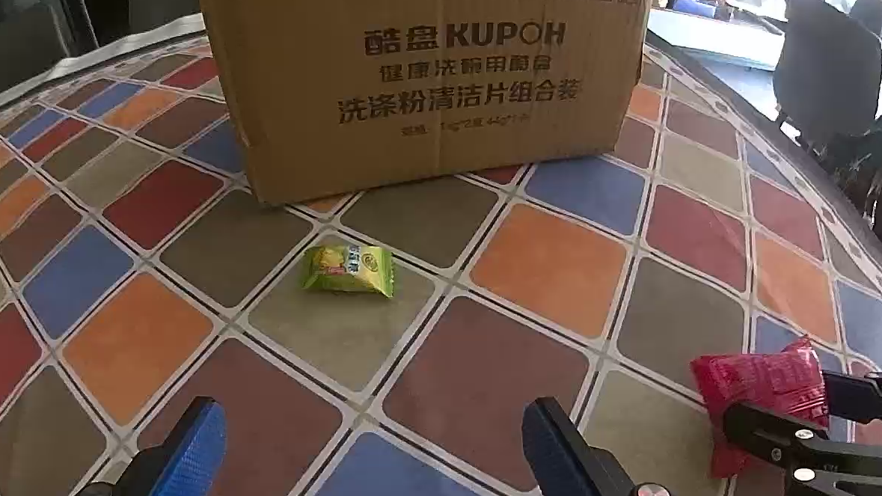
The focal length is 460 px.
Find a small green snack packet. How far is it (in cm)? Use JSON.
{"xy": [335, 267], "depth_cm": 20.1}
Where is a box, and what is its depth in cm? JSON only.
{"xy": [385, 40], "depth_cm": 18.5}
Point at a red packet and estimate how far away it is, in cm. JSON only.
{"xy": [759, 378], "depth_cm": 13.7}
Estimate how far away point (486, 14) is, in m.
0.181
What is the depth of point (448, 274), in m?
0.214
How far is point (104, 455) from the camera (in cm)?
16.3
